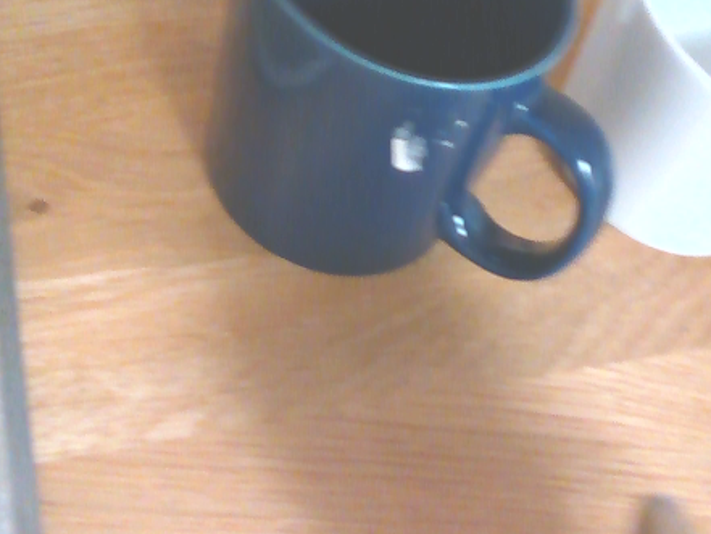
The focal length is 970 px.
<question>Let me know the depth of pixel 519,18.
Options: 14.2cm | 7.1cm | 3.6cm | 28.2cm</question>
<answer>28.2cm</answer>
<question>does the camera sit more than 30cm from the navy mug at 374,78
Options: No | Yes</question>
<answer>No</answer>
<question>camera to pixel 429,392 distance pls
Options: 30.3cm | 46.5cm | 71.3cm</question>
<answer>30.3cm</answer>
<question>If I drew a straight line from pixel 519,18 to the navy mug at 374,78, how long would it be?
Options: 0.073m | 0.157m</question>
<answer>0.073m</answer>
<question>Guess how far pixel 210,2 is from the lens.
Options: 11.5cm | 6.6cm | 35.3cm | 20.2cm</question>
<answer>35.3cm</answer>
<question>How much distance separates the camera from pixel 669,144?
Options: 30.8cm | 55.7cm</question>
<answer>30.8cm</answer>
